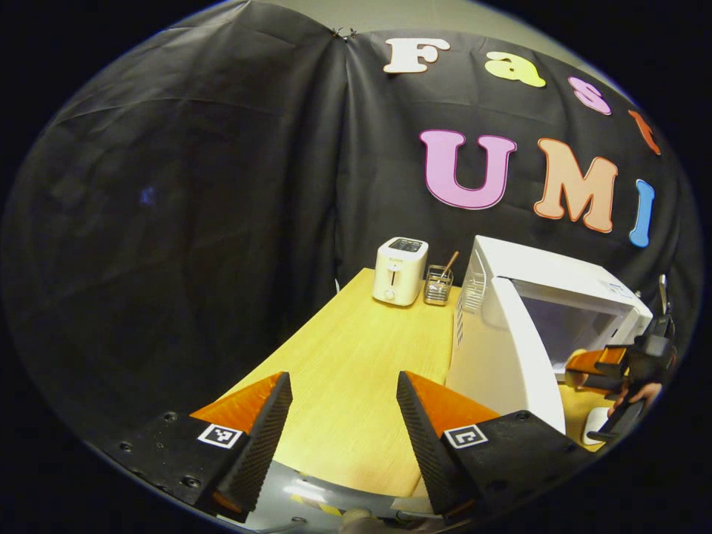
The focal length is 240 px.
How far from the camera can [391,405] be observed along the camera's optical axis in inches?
12.75

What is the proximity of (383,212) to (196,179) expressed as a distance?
0.62 meters

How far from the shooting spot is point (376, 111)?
705 millimetres

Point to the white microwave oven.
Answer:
[562,282]

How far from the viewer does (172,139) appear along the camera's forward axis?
0.30m

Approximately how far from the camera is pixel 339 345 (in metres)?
0.47

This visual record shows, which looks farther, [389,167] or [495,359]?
[389,167]

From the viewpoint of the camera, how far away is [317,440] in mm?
244

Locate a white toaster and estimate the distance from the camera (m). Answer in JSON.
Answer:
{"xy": [400, 271], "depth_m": 0.606}

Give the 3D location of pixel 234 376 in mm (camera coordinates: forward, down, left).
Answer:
(572, 374, 362)

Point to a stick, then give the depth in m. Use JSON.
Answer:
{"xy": [452, 260], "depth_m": 0.742}

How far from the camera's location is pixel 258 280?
0.61 metres

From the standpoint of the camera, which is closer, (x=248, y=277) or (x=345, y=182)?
(x=248, y=277)

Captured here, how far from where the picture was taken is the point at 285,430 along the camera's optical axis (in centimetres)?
25.2

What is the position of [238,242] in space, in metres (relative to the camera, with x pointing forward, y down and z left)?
(0.533, -0.070, 0.291)

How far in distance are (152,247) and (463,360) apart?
606mm

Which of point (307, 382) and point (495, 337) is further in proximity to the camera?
point (307, 382)

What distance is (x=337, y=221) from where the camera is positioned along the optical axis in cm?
89.5

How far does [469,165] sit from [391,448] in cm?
84.4

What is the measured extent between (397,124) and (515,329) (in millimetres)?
833
